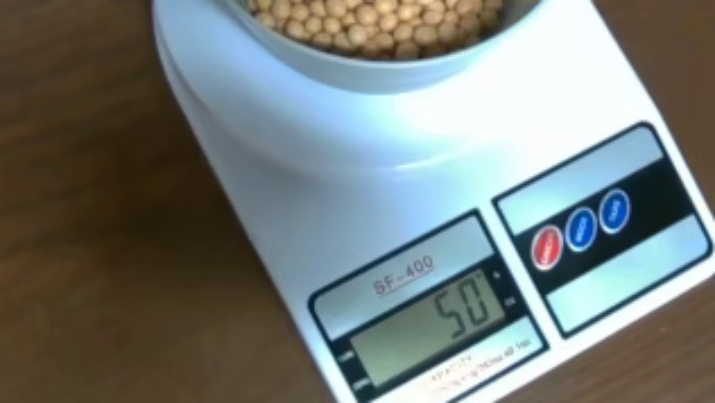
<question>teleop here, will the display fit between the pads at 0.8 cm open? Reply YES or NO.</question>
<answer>NO</answer>
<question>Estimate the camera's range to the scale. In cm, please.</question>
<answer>25.6 cm</answer>
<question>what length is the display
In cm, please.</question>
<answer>5.1 cm</answer>
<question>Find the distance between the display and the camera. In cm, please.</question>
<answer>25.3 cm</answer>
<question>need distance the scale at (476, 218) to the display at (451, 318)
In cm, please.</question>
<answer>3.6 cm</answer>
